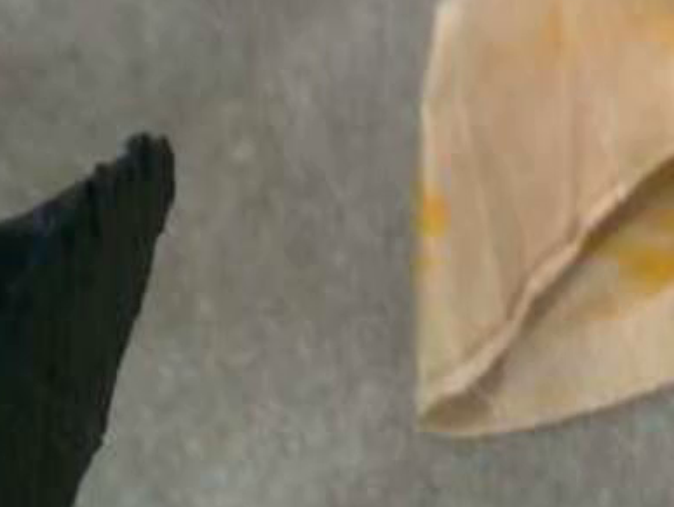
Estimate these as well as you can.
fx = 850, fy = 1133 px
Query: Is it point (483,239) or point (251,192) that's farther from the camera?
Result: point (251,192)
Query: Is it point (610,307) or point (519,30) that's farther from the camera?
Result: point (610,307)
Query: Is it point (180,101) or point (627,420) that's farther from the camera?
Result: point (180,101)
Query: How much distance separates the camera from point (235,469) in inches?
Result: 12.4
